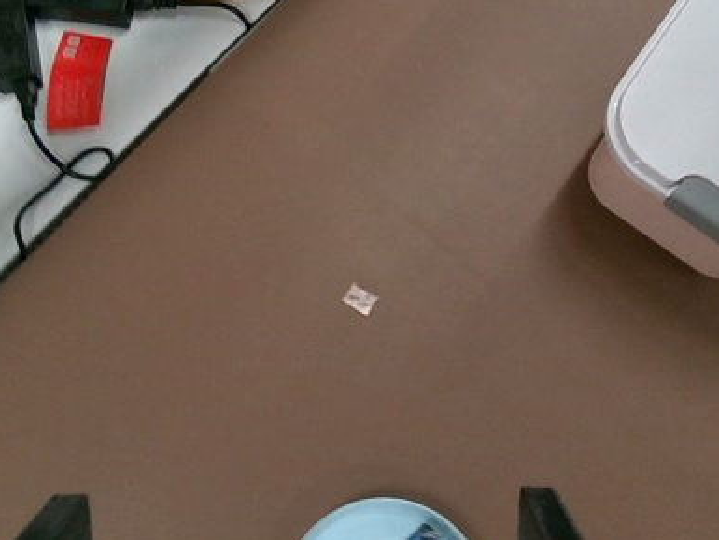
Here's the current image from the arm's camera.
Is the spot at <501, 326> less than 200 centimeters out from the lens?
yes
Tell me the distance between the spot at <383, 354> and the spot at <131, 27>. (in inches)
17.7 inches
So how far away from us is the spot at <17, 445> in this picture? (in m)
0.685 meters
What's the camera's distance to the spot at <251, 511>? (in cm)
67.7 centimeters
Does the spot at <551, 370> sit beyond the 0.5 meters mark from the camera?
yes
